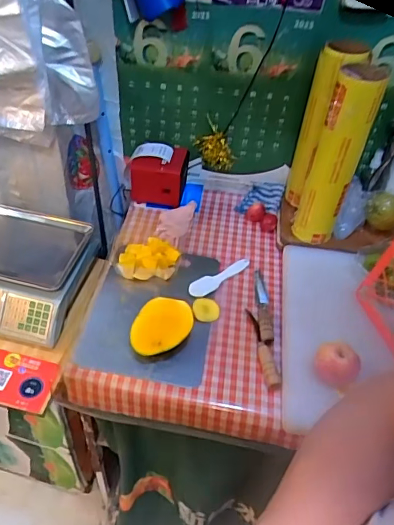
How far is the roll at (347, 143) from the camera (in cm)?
90.1
